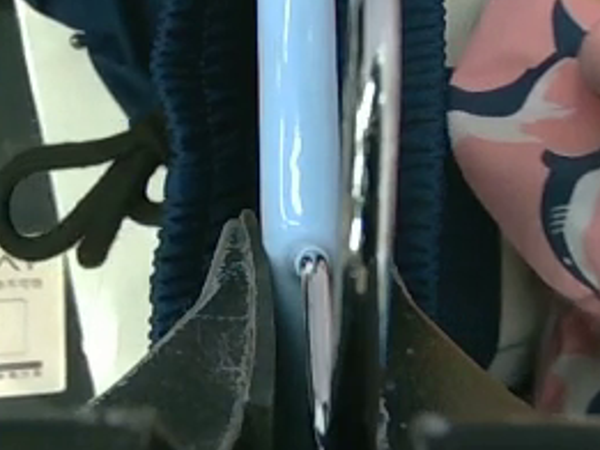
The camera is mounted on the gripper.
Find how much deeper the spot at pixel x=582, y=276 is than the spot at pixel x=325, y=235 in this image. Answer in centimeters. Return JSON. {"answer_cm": 15.8}
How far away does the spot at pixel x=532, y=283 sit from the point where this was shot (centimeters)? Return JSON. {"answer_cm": 47.1}
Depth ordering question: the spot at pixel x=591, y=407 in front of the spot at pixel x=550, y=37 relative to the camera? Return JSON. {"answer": true}
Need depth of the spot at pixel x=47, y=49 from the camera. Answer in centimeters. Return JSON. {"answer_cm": 43.4}
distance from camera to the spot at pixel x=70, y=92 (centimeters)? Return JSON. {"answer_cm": 43.7}
